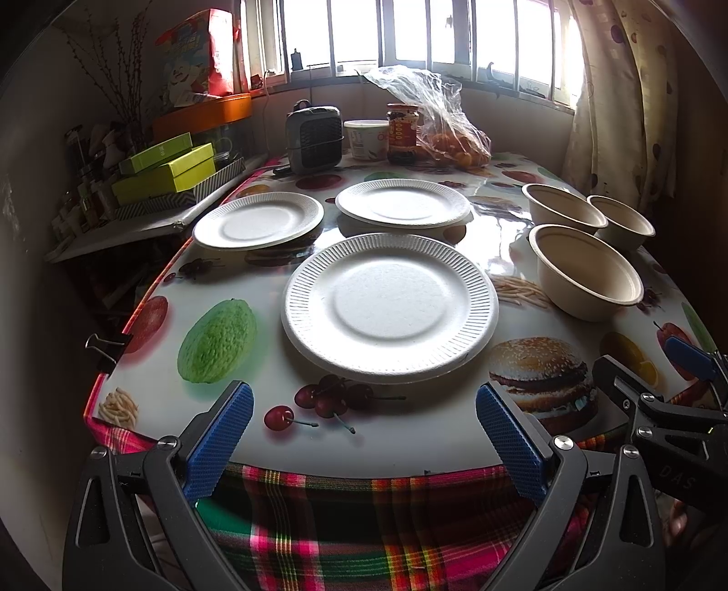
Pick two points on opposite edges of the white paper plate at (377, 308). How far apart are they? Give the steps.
Physical size: about 16.8 cm
Edge pixels: (282, 303), (498, 314)
Apparent size = sqrt((498 - 282)^2 + (314 - 303)^2) = 216 px
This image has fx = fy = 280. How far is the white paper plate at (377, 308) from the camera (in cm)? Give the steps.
Distance from the camera = focal length * physical size / apparent size = 280 * 16.8 / 216 = 21.8 cm
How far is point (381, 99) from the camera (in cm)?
65.1
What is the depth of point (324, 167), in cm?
50.7
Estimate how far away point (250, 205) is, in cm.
38.3
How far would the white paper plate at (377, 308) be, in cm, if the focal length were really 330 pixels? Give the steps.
Distance from the camera = focal length * physical size / apparent size = 330 * 16.8 / 216 = 25.7 cm
